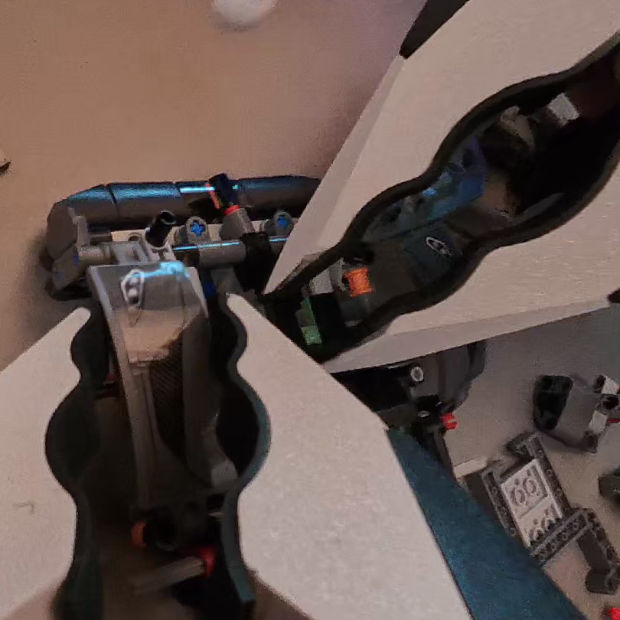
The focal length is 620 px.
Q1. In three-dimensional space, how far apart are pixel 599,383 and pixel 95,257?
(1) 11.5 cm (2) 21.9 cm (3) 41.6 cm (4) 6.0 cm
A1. 2

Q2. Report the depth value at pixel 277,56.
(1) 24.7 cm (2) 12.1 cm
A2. 1

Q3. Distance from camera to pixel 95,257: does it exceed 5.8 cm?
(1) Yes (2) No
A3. 1

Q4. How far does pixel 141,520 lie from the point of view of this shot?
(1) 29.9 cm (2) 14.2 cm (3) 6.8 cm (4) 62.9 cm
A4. 2

